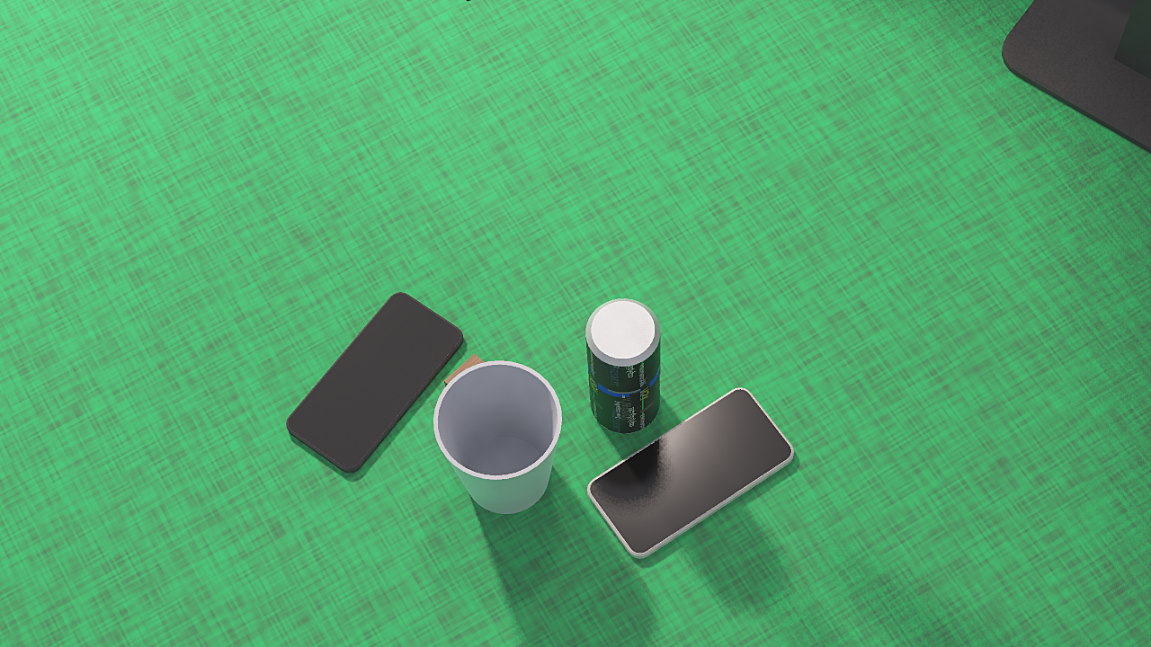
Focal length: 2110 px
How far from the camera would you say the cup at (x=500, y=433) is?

about 5.2 feet

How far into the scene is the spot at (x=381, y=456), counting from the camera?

about 5.3 feet

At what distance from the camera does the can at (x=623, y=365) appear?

about 4.9 feet

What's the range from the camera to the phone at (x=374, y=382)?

about 5.3 feet

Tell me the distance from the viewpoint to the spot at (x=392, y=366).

about 5.3 feet

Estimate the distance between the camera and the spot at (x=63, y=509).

about 5.2 feet

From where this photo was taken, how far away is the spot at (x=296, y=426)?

about 5.3 feet

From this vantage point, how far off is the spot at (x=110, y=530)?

about 5.2 feet

